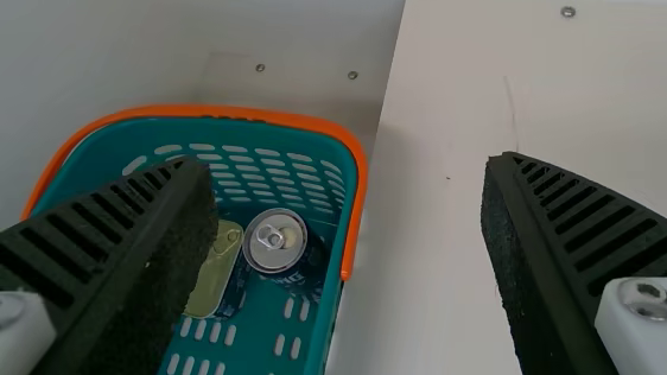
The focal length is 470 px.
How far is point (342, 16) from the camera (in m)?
0.57
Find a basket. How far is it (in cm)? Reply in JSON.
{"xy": [254, 364], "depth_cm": 47.6}
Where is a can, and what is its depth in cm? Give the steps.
Location: (283, 250)
Edges: (273, 281), (305, 223)
Apparent span = √((305 − 273)² + (281 − 223)²) = 66 px
Actual span ≈ 5.2 cm
Depth = focal length × actual span / apparent span = 470 × 5.2 / 66 = 37.0 cm
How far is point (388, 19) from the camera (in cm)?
56.1
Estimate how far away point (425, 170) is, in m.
0.41
